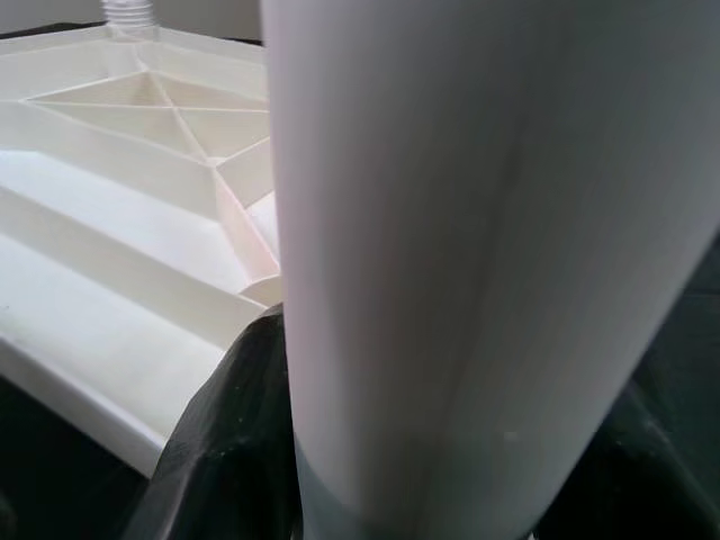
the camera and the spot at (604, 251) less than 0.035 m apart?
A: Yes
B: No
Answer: B: No
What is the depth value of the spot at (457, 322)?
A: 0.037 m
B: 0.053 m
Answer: B: 0.053 m
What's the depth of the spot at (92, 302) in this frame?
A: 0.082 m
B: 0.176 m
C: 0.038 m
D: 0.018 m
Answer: B: 0.176 m
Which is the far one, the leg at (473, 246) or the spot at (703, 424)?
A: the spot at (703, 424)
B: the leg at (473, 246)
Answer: A: the spot at (703, 424)
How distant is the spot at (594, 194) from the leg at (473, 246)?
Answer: 0.013 m
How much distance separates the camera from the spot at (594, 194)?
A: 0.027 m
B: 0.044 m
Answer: B: 0.044 m
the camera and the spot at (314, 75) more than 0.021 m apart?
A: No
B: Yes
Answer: B: Yes
